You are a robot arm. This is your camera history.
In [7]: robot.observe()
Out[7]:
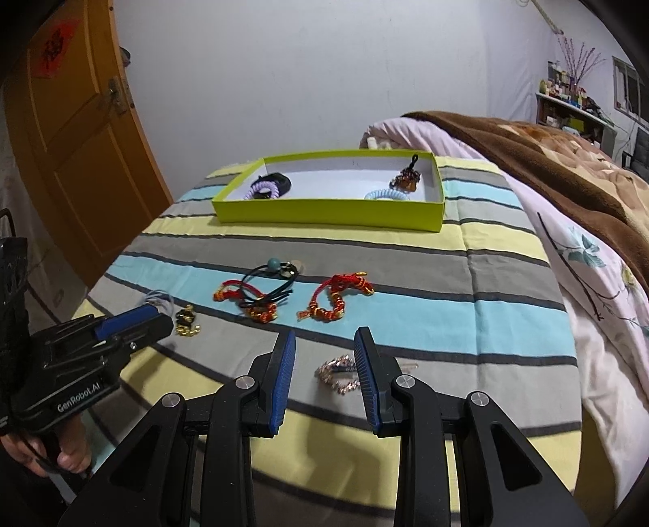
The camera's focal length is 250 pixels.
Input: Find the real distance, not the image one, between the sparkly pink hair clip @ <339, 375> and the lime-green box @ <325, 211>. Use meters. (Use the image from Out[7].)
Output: 0.166 metres
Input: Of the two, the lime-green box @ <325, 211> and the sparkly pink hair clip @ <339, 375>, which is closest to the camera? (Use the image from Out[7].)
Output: the sparkly pink hair clip
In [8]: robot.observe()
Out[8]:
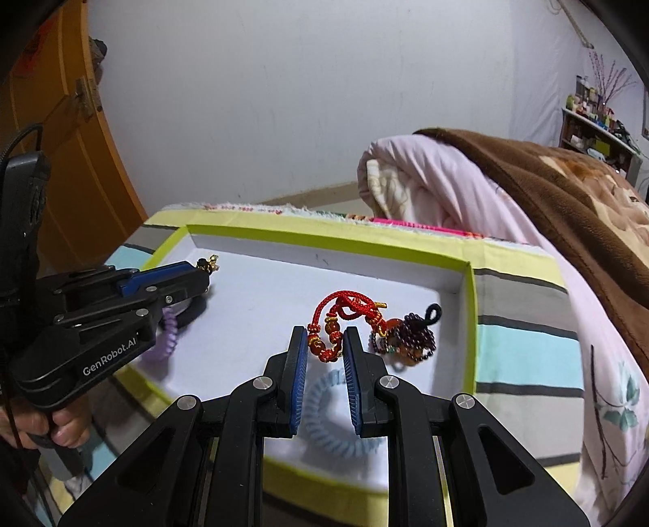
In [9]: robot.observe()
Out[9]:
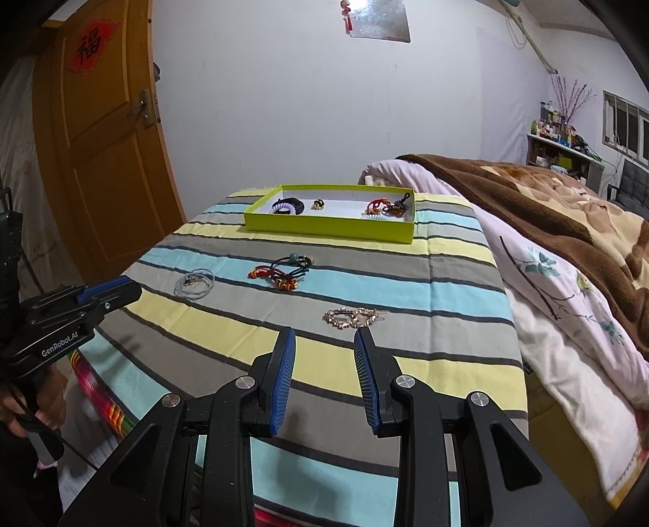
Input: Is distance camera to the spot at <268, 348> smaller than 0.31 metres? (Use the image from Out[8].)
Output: yep
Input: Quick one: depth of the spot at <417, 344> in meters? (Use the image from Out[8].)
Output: 0.131 metres
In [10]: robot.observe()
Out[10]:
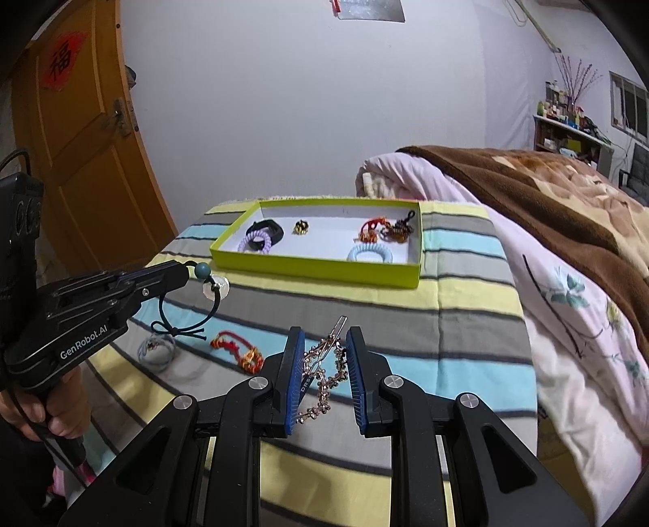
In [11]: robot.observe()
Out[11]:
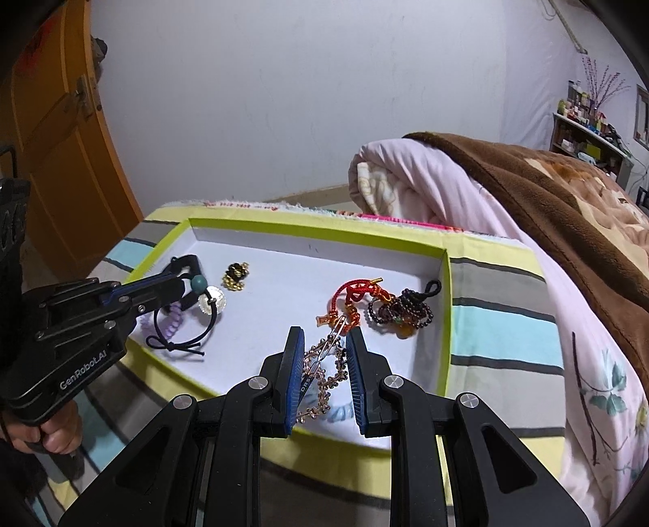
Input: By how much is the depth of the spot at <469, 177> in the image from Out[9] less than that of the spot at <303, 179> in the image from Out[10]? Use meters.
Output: 0.718 metres
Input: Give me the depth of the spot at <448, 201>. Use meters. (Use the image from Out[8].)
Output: 0.342 metres
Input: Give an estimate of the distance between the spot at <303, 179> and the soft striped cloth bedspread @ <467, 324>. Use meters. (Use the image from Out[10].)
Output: 1.270 metres
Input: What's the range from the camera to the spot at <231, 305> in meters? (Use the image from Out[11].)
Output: 0.202 metres
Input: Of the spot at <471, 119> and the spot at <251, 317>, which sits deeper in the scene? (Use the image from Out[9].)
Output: the spot at <471, 119>
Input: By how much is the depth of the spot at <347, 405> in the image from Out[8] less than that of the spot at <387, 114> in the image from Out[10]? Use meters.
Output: 1.029 metres
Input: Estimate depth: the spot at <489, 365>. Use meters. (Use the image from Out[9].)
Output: 0.170 metres
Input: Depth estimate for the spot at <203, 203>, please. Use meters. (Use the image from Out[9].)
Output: 1.349 metres
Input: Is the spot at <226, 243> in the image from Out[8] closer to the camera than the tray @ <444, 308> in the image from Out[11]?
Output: nope
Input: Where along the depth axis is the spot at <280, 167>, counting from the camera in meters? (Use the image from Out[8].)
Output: 1.095 metres
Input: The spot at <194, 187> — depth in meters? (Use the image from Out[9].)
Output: 1.280 metres
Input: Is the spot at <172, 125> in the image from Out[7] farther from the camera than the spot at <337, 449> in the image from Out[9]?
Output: yep
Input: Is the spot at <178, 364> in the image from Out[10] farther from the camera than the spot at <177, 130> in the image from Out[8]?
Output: nope
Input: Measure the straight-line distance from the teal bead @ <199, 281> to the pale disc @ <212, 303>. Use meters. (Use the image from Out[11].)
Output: 0.020 metres
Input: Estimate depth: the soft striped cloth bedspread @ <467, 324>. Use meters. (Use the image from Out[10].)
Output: 0.204 metres
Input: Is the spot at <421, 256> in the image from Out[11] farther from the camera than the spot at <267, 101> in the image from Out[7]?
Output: nope
